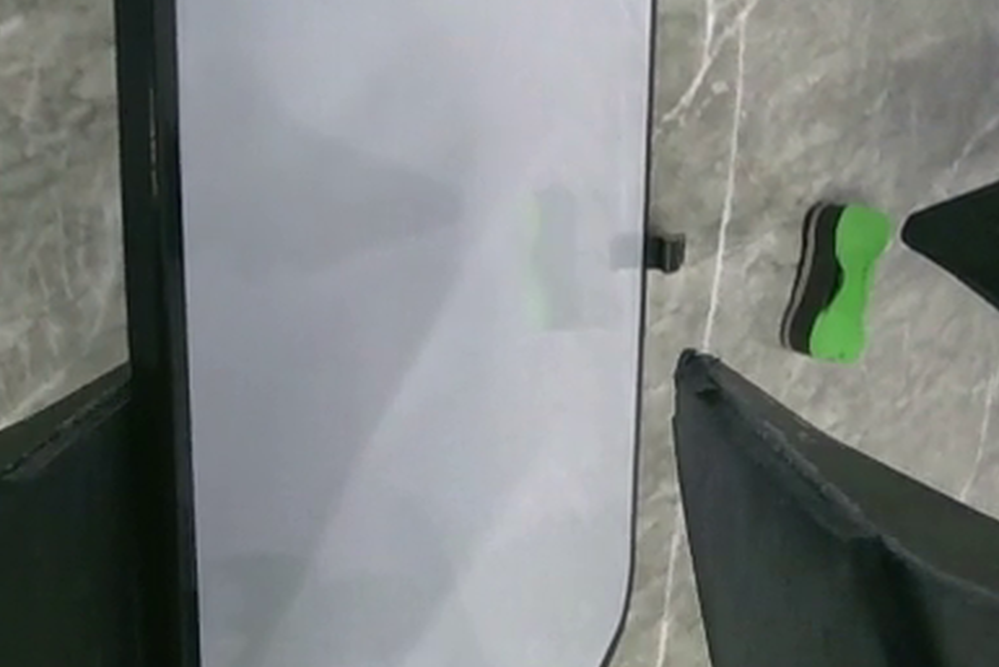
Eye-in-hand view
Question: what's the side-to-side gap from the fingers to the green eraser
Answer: 173 millimeters to the right

